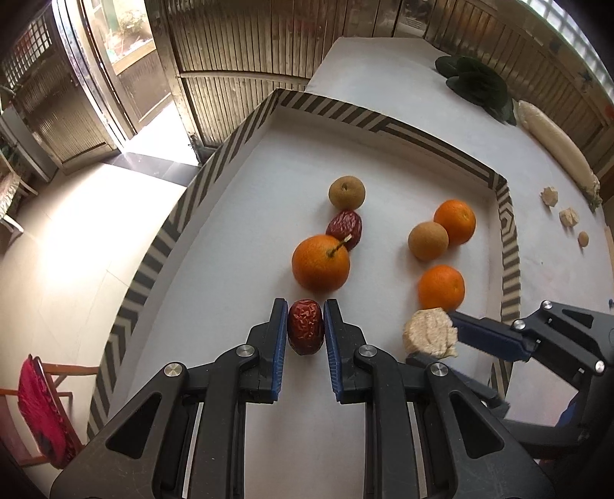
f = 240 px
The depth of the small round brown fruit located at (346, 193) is 145 millimeters.
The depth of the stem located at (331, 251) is 117 millimeters.
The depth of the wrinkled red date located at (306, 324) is 111 millimeters.
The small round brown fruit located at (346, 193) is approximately 24 millimeters in width.
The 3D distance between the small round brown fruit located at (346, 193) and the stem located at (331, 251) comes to 48 millimeters.
